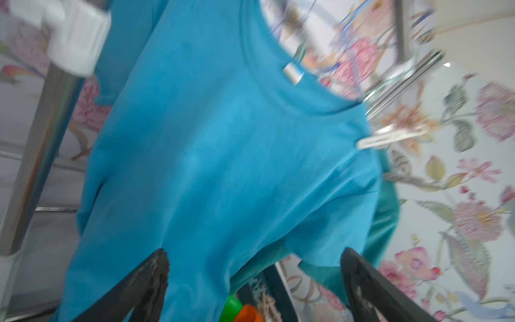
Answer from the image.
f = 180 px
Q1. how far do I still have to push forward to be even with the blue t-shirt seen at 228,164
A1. Roughly 17.5 centimetres.

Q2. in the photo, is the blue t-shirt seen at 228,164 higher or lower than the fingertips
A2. Higher.

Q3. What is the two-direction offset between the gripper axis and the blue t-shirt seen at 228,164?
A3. 4.0 centimetres to the left, then 4.4 centimetres down.

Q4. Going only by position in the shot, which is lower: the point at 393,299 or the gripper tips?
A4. The point at 393,299.

